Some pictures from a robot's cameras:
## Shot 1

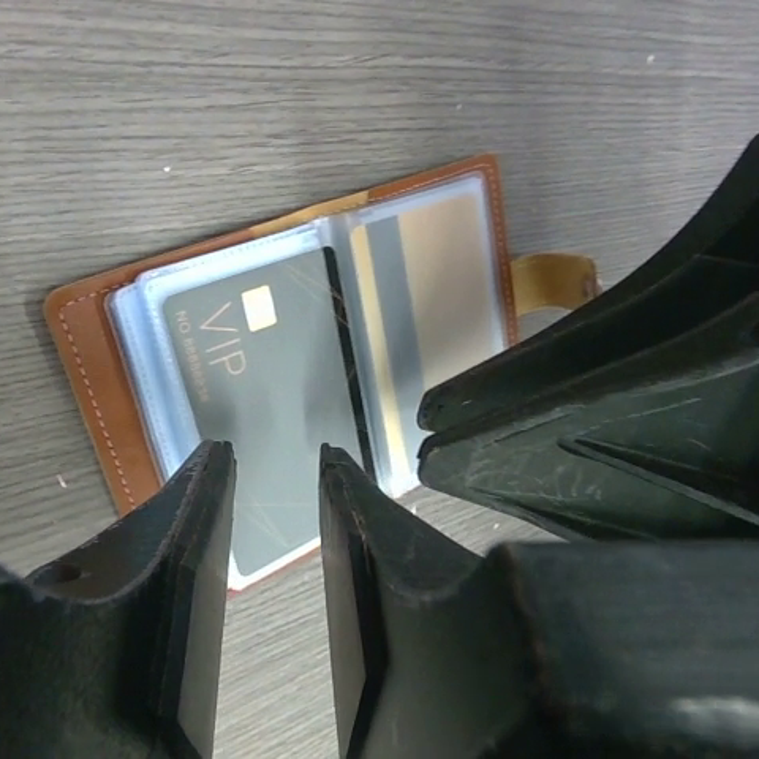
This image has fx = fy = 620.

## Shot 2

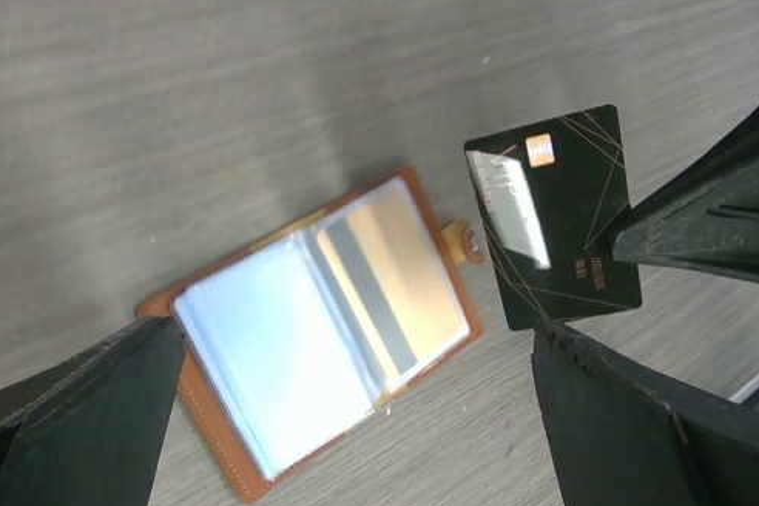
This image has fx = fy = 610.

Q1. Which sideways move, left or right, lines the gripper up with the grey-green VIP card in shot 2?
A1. Right.

